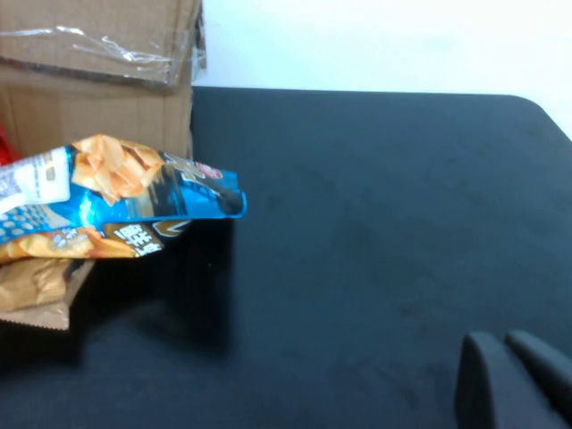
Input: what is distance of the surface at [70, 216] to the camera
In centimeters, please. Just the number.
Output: 32.0
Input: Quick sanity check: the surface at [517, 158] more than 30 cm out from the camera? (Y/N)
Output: Y.
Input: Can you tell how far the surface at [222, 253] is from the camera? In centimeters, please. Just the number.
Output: 41.2
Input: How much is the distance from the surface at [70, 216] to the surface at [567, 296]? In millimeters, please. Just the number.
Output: 375
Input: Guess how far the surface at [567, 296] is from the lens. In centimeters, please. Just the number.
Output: 43.0
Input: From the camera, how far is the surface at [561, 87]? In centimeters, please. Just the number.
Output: 67.9
